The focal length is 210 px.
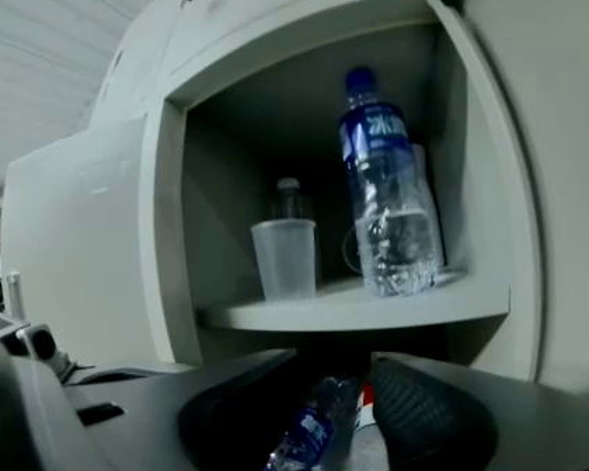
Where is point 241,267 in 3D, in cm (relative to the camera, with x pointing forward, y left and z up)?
(30.2, 7.5, -4.4)

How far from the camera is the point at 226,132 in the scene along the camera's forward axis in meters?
0.30

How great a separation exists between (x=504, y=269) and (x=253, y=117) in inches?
12.65

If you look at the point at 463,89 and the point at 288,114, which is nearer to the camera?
the point at 463,89

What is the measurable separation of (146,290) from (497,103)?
11.00 inches

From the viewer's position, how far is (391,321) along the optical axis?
0.441 feet

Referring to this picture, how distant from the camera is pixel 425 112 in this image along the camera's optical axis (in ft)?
0.82

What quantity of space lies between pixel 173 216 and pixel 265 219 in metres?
0.19

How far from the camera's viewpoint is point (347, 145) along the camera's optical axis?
0.18 m

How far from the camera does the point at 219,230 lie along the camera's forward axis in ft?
0.91

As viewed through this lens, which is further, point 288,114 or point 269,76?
point 288,114

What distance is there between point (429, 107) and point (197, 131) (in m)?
0.31

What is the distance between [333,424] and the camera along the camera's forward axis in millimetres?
216

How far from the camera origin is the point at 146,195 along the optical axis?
0.18 m

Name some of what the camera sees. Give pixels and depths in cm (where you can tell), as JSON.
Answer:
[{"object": "shelf", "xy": [347, 307], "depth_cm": 15.1}, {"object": "clear plastic cup", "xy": [288, 257]}, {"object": "red-capped bottle", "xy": [368, 460]}, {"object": "blue-labelled bottle", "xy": [306, 431], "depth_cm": 18.7}, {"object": "blue cap", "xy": [362, 79], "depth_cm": 18.9}]

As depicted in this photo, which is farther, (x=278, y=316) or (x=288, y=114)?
(x=288, y=114)

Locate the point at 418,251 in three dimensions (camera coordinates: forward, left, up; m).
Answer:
(0.147, -0.096, -0.012)

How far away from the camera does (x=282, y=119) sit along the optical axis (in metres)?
0.28
